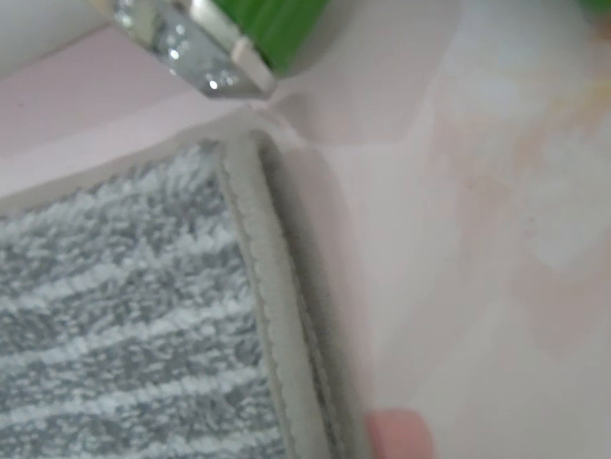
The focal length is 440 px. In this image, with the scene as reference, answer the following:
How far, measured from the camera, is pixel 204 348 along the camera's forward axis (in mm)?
94

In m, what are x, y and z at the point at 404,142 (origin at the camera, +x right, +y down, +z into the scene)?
(0.020, -0.016, 0.090)

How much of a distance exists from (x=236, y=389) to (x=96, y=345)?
32 millimetres

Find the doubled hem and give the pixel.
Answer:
[286, 361]

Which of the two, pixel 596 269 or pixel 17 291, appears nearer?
pixel 596 269

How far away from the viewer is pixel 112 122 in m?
0.106

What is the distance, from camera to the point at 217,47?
6.7 centimetres

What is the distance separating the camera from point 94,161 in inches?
4.21

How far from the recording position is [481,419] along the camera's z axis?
0.087 meters

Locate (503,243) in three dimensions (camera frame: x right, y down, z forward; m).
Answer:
(0.040, 0.003, 0.085)

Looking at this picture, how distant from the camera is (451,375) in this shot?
3.49 inches

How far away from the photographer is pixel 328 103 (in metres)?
0.094

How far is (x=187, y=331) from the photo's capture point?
0.095 meters

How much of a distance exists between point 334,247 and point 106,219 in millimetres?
47

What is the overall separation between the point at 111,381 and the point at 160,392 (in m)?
0.011
